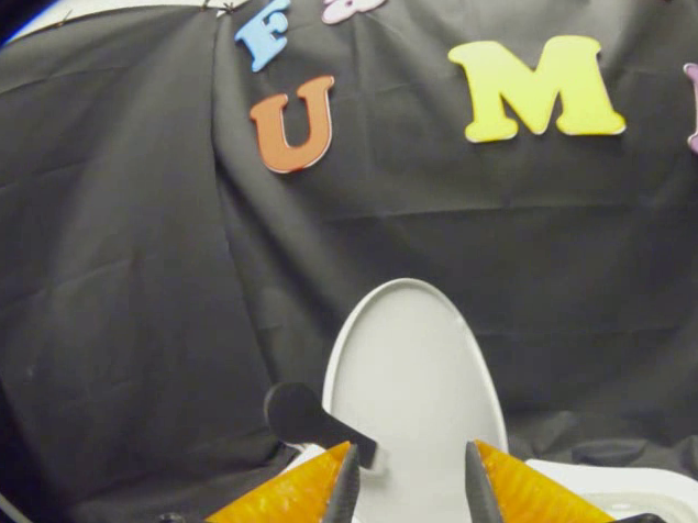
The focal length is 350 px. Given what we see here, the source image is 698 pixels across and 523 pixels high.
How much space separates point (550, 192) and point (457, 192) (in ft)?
0.81

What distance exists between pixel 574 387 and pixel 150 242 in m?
1.46

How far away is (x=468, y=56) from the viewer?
0.76 m

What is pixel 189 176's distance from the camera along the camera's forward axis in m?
1.13

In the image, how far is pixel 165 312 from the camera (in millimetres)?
1075

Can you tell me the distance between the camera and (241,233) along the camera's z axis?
4.255 feet

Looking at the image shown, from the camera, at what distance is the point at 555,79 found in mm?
662

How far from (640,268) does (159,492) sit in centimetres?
177.5

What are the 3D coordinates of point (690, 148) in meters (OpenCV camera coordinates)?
(0.812, -0.386, 0.523)

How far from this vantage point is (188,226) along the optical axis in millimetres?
1149

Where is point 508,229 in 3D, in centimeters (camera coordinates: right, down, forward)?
(41.1, -10.8, 86.2)

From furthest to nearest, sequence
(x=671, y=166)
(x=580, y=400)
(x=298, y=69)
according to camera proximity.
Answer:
(x=298, y=69) → (x=580, y=400) → (x=671, y=166)

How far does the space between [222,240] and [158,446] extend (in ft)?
2.92

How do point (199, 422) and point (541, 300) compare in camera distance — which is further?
point (199, 422)

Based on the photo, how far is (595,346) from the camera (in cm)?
80.6

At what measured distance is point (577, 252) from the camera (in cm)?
77.9

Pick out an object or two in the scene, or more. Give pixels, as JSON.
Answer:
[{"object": "black knob-like handle", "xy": [307, 415]}, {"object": "white toilet lid", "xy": [410, 390]}]
